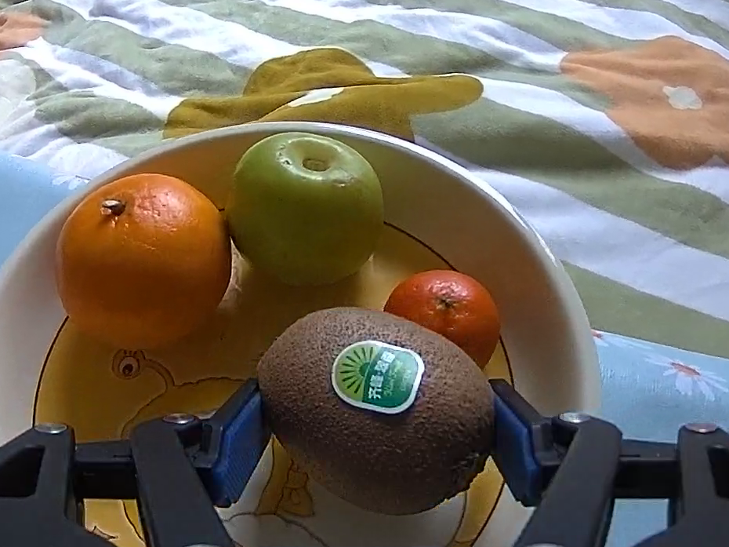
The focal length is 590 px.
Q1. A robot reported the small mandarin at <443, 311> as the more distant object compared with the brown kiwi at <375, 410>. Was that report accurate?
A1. yes

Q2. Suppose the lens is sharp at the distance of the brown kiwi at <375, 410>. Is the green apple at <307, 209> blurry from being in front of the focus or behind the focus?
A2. behind the focus

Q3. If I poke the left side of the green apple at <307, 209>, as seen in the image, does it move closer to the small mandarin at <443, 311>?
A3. yes

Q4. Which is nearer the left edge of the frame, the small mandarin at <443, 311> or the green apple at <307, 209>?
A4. the green apple

